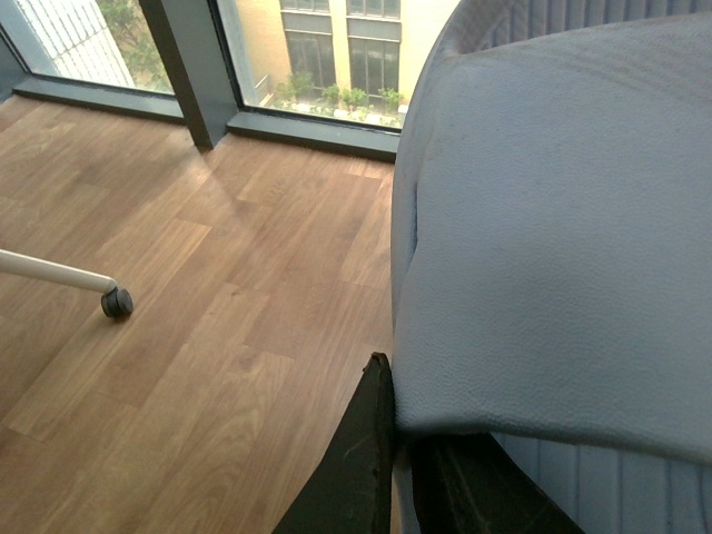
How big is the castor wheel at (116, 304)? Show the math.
True size ≈ 5.2 cm
Edges: (111, 290), (122, 316)
Size in the image = √((122 − 111)² + (316 − 290)²) = 28 px
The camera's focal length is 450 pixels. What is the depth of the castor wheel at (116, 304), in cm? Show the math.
Distance = focal length × true size ÷ size in the image = 450 × 5.2 ÷ 28 = 83.6 cm
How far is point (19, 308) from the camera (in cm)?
86.4
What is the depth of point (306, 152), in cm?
110.8
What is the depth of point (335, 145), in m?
1.103
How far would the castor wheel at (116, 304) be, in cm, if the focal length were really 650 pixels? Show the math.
Distance = focal length × true size ÷ size in the image = 650 × 5.2 ÷ 28 = 120.7 cm
